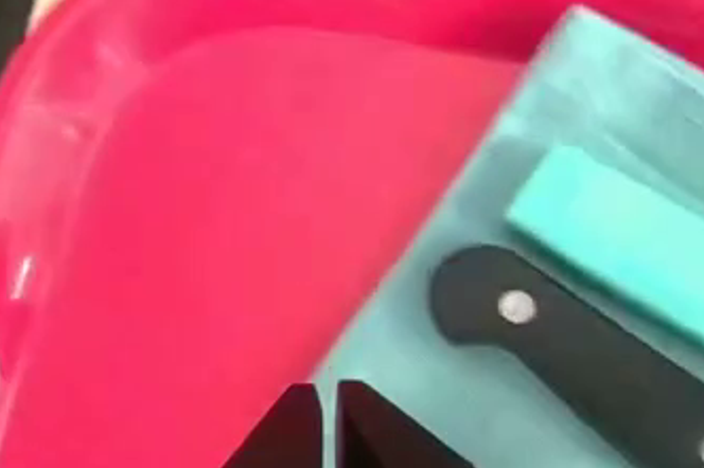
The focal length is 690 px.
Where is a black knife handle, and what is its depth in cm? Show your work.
Pixel: (702, 447)
Edges: (637, 467), (696, 379)
Span in the image = √((696 − 637)² + (467 − 379)²) = 106 px
Physical span ≈ 1.8 cm
Depth = focal length × physical span / span in the image = 690 × 1.8 / 106 = 11.7 cm
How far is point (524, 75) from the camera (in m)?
0.132
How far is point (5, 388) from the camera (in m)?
0.180
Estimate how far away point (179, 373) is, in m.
0.163
